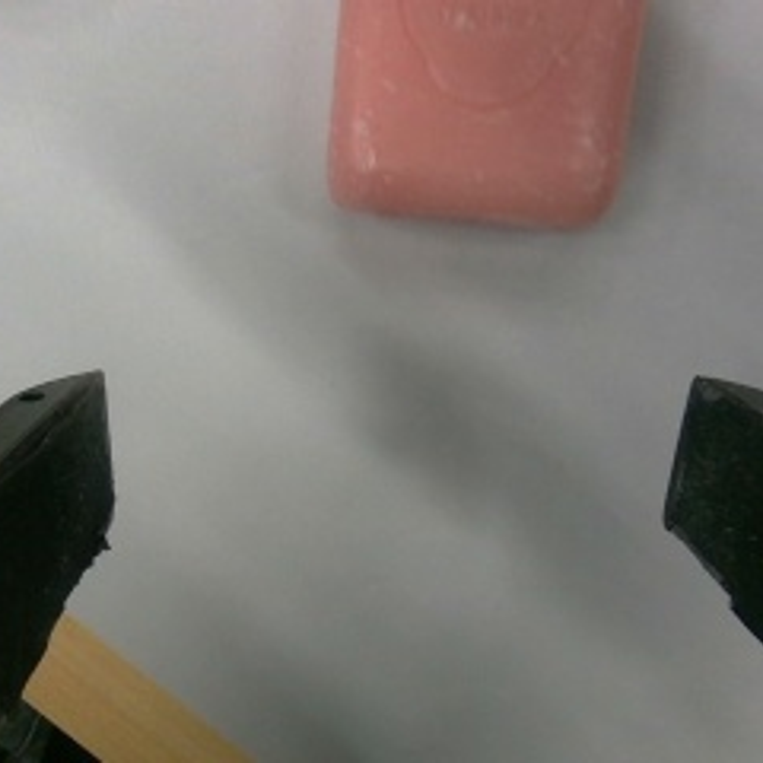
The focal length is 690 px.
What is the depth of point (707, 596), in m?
0.162
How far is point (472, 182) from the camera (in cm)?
12.2
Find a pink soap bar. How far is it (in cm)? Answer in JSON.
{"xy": [481, 84], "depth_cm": 11.8}
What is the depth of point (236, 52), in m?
0.149
